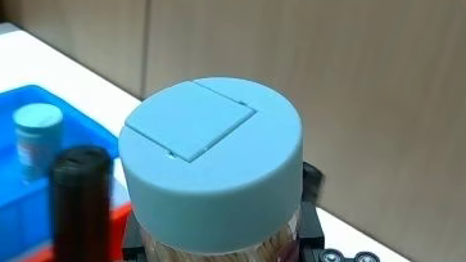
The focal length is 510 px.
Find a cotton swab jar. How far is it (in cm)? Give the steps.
Location: (208, 147)
Edge pixels: (133, 210), (300, 201)
Apparent span = sqrt((300 - 133)^2 + (210 - 201)^2) = 167 px
Actual span: about 4.3 cm
Distance = focal length * actual span / apparent span = 510 * 4.3 / 167 = 13.1 cm
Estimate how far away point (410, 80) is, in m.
0.47
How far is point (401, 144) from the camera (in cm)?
49.5
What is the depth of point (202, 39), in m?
0.64
